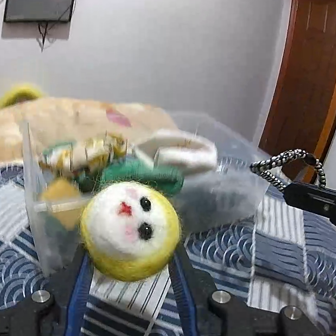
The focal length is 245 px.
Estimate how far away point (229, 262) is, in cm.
21.5
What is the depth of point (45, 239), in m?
0.163
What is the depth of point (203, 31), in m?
1.498
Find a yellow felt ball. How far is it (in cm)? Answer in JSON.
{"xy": [129, 231], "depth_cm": 10.1}
